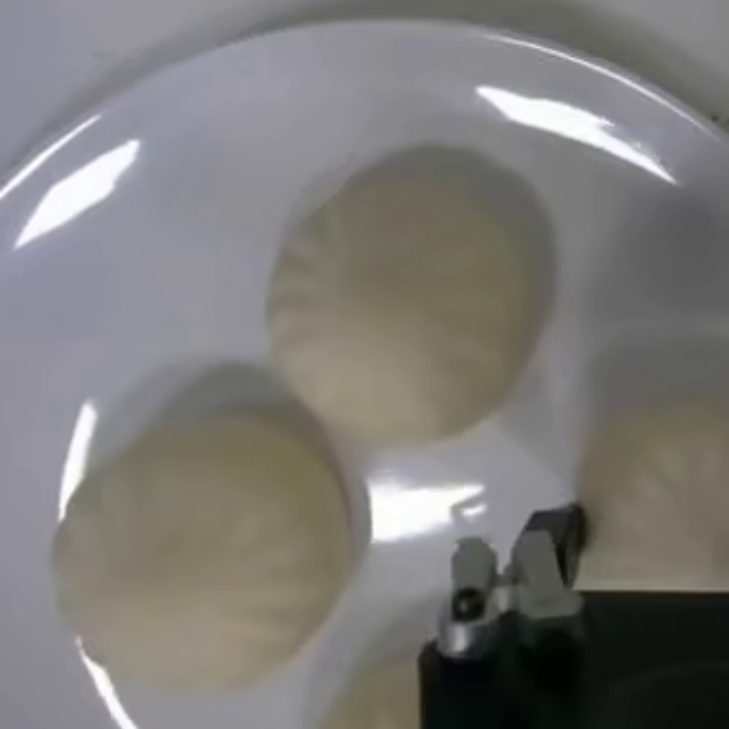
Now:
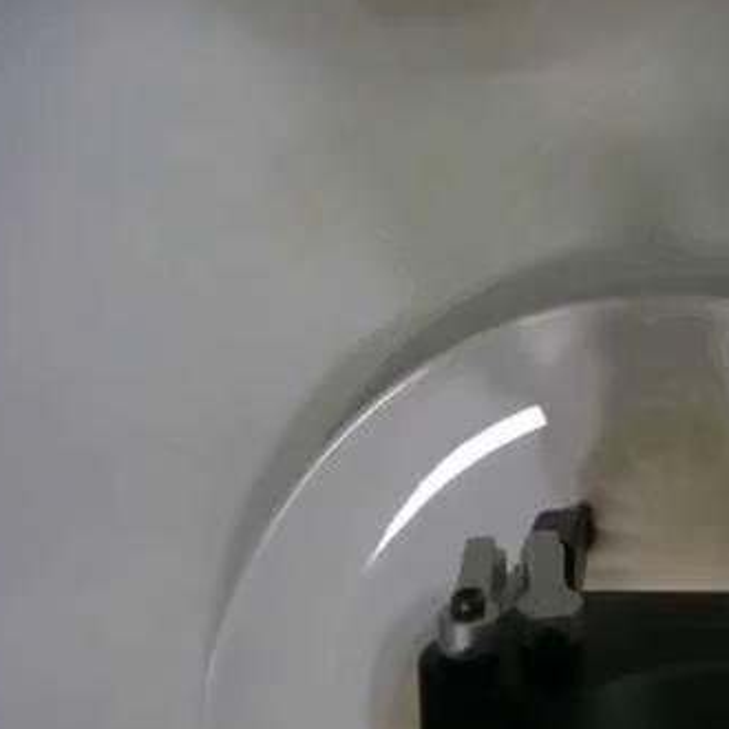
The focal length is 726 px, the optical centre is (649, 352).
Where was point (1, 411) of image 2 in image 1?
out of view
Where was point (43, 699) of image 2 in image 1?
out of view
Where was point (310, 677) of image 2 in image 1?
[23, 470]
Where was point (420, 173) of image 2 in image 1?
out of view
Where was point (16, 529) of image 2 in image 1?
out of view
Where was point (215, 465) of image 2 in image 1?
out of view
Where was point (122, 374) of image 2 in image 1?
out of view
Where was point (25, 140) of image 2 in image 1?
out of view
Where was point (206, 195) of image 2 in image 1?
out of view
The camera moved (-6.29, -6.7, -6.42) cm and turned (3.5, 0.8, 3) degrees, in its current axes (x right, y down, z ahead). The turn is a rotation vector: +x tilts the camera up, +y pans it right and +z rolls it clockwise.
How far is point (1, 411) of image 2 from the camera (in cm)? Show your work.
Match in image 1: out of view, so can't triangulate
Estimated depth ~ 28.1 cm
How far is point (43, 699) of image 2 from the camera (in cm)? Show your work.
Match in image 1: out of view, so can't triangulate
Estimated depth ~ 28.0 cm
